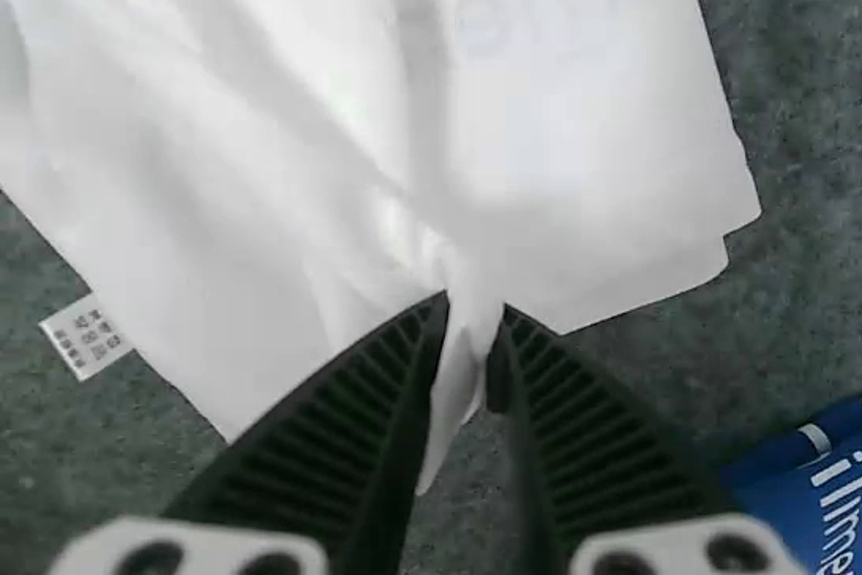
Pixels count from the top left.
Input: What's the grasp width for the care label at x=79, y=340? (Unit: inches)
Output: ~0.5 in.
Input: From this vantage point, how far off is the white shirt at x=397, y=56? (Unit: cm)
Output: ~14.9 cm.
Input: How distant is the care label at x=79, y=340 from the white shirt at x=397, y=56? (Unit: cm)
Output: ~9.4 cm.
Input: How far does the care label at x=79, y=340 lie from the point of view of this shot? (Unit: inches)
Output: ~6.2 in.
